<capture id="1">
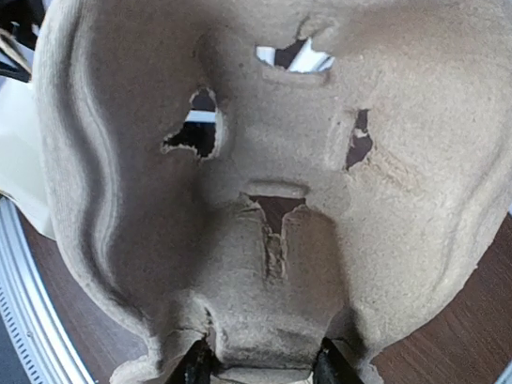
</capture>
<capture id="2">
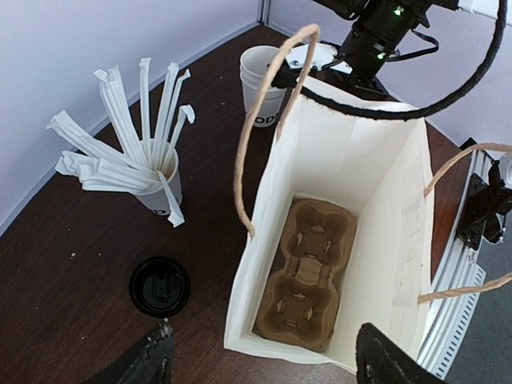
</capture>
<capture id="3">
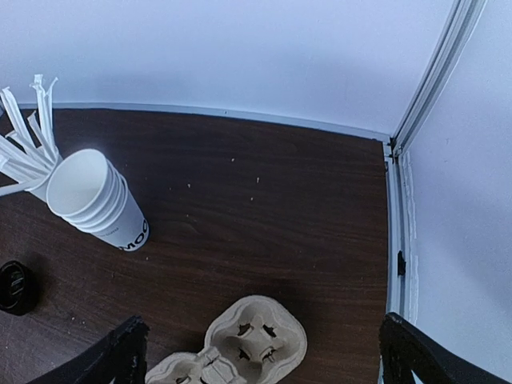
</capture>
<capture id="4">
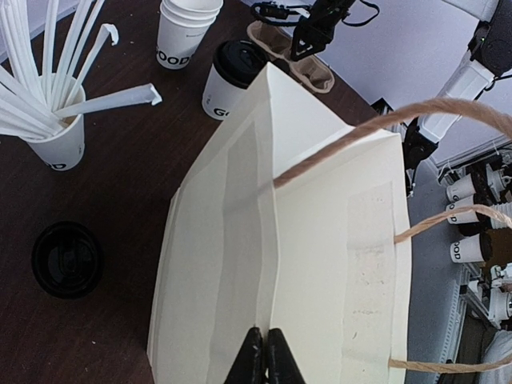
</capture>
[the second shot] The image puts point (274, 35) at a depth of 66.4cm.
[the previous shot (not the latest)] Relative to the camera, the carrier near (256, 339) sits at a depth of 31.2cm.
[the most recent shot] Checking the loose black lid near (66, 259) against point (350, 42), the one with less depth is the loose black lid near (66, 259).
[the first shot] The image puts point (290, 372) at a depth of 8.1cm.
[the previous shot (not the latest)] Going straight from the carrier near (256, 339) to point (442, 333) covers 24.0cm.
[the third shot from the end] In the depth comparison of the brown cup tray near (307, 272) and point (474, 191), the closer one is the brown cup tray near (307, 272).
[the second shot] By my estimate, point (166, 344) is 8.6cm from the camera.
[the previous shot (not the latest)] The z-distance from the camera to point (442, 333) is 25.2cm.
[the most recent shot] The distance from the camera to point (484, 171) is 104.5cm.
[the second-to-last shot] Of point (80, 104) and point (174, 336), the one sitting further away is point (80, 104).
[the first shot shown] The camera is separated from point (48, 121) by 4.8cm.
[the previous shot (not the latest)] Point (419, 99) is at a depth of 40.0cm.
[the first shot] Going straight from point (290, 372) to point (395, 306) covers 3.5cm.
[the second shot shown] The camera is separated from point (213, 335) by 35.7cm.
